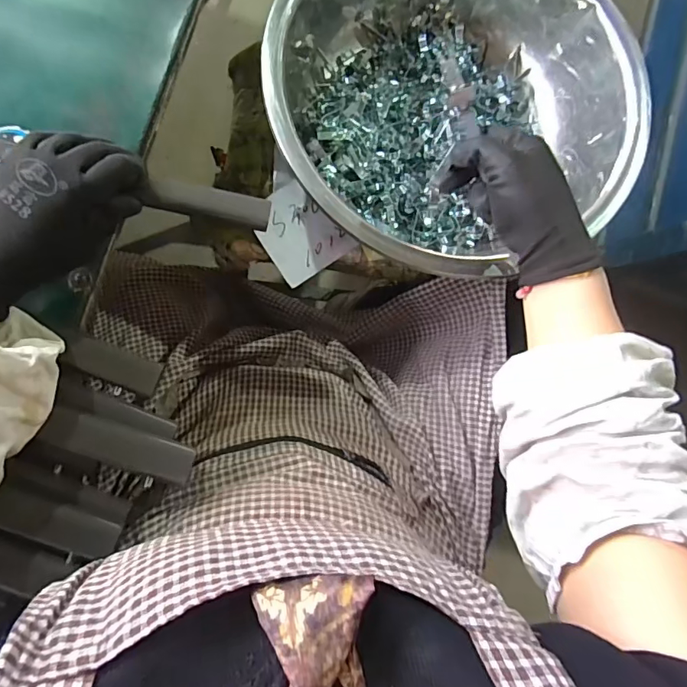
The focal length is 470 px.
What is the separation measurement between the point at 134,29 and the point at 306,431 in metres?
0.385

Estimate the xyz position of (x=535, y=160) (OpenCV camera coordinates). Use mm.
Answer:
(143, -141, 370)

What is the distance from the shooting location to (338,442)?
458mm

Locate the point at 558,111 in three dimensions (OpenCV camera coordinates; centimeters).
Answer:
(24.3, -26.9, 55.7)

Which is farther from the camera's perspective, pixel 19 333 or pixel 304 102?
pixel 304 102

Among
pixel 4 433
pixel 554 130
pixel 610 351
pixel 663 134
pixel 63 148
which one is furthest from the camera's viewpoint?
pixel 663 134

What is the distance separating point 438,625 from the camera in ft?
0.723

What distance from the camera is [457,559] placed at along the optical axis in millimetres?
458

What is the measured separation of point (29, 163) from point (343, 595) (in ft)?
1.029

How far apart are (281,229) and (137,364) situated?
241 millimetres

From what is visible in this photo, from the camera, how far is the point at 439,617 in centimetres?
22.3

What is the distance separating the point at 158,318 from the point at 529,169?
0.415 metres

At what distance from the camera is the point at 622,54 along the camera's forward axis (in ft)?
1.670

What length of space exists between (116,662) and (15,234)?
25.0 centimetres

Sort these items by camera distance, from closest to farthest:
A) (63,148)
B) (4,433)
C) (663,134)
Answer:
(4,433) < (63,148) < (663,134)

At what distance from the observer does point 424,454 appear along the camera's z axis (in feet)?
1.606

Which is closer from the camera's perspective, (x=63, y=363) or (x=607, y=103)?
(x=63, y=363)

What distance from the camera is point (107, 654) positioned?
0.184m

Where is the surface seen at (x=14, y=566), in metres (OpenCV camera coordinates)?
(-0.226, 0.152, 0.305)

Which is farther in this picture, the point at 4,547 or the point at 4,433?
the point at 4,547

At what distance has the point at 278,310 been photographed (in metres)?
0.657

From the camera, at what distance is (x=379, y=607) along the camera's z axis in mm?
223

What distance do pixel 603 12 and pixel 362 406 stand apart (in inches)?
19.07
